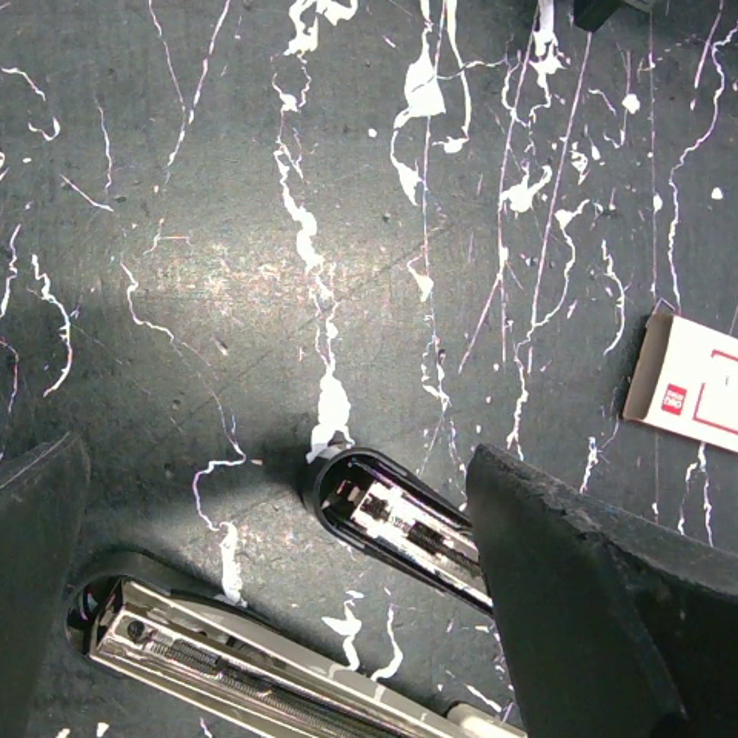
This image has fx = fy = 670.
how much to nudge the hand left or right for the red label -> right by 14.1 cm
